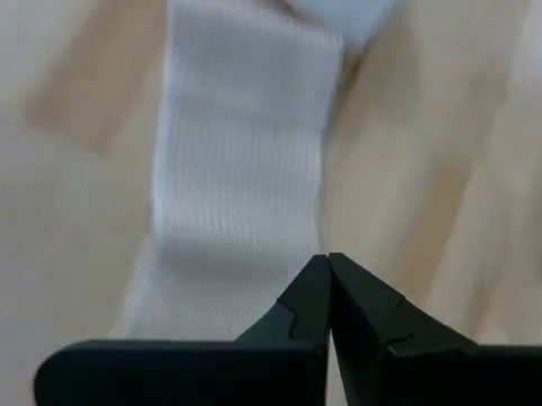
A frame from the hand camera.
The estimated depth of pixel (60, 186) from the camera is 5.7 inches.
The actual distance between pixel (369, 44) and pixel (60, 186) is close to 6.3 inches.
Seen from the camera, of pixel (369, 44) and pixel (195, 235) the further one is pixel (369, 44).
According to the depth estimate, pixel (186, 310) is 6.2 inches from the camera.
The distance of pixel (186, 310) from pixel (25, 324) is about 2.3 inches.
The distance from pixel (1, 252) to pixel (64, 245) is 0.8 inches.
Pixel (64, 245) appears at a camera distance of 5.7 inches.
